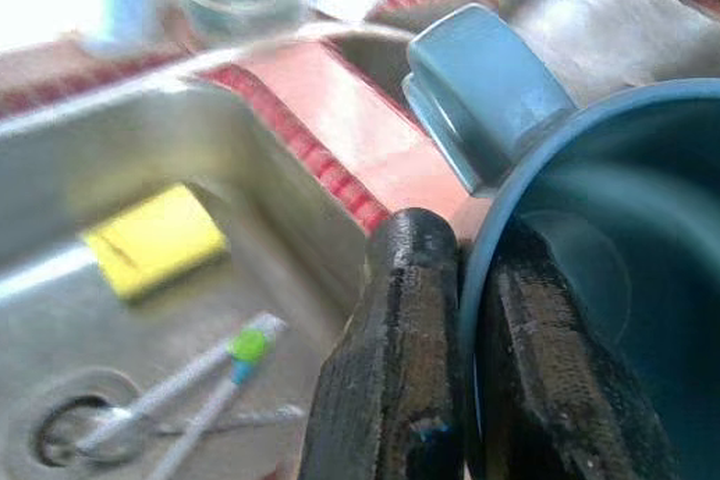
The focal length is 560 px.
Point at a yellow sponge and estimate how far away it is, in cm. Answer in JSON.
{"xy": [155, 240], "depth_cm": 45.6}
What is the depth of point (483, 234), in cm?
6.7
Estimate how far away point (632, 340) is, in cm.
12.3
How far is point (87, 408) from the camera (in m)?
0.390
